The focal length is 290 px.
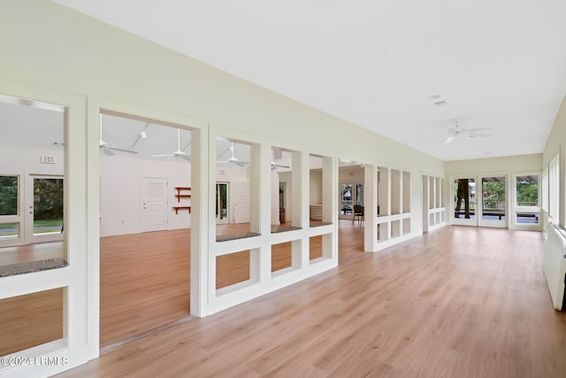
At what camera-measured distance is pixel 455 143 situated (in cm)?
827

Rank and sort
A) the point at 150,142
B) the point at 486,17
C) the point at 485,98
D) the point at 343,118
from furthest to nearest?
the point at 150,142, the point at 343,118, the point at 485,98, the point at 486,17

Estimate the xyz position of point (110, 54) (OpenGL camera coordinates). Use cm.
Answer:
(-148, 116, -254)

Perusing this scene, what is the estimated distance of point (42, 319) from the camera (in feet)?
10.3

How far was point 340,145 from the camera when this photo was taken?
18.1ft

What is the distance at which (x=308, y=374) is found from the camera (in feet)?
7.14

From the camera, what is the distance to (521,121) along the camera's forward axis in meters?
5.87

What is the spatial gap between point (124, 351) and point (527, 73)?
5185 millimetres

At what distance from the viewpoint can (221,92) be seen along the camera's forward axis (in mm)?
3424

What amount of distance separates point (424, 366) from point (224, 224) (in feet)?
37.3

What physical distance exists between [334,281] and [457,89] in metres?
3.25

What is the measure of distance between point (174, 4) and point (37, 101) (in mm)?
1239

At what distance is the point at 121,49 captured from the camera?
261 cm

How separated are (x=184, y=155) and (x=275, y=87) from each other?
519 centimetres

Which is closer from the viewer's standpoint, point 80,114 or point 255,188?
point 80,114

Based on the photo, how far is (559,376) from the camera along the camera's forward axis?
7.00ft

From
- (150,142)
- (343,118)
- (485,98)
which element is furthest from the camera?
(150,142)

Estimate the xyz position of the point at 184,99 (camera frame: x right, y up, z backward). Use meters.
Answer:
(-1.02, 0.93, -3.05)

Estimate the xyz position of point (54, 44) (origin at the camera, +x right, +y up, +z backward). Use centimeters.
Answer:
(-173, 109, -223)

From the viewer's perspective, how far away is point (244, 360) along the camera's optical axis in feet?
7.72

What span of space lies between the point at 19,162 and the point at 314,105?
7.94 metres

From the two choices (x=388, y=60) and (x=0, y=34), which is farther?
(x=388, y=60)

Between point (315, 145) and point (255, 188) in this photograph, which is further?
point (315, 145)
